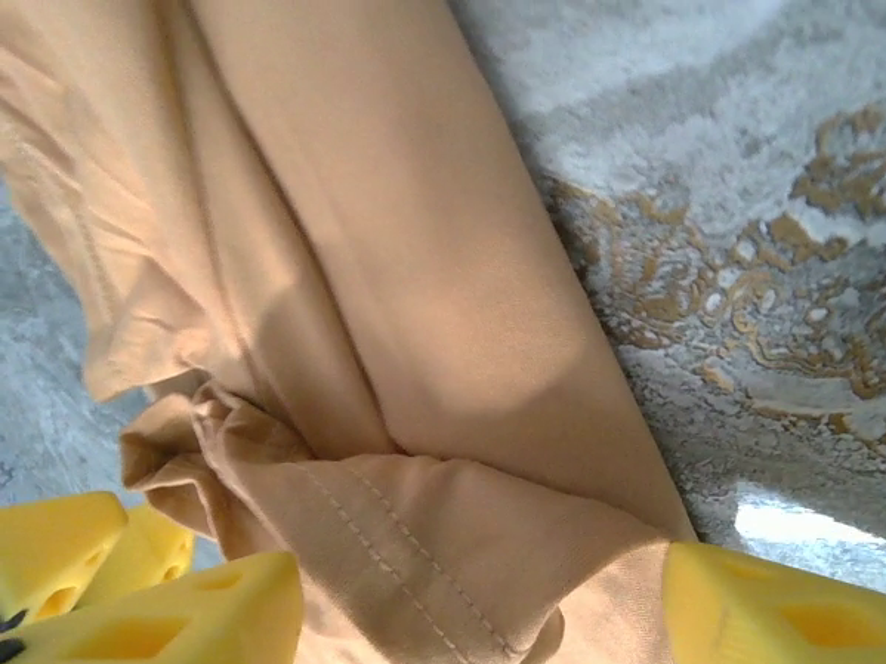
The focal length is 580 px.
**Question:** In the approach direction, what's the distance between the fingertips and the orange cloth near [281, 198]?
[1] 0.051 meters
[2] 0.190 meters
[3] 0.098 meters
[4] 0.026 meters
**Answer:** 1

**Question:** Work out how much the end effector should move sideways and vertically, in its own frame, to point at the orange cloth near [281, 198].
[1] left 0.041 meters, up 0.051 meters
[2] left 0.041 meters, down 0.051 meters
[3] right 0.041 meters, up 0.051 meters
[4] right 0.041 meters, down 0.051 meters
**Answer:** 1

